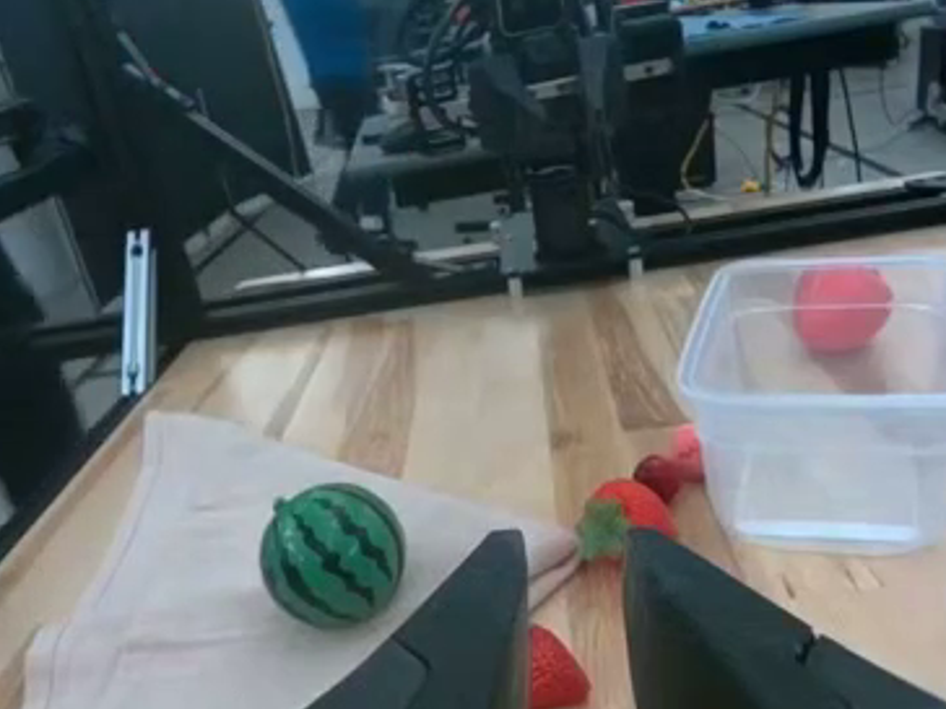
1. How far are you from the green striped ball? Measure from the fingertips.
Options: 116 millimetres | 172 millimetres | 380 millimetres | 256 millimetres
256 millimetres
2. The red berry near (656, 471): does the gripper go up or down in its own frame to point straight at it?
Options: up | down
down
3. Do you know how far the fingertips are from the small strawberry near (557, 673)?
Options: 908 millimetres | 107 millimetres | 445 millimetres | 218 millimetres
218 millimetres
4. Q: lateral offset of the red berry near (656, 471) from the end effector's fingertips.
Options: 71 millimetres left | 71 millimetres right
71 millimetres right
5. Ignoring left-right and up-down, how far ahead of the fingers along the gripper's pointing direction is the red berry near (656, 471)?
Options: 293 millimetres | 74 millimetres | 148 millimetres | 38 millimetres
293 millimetres
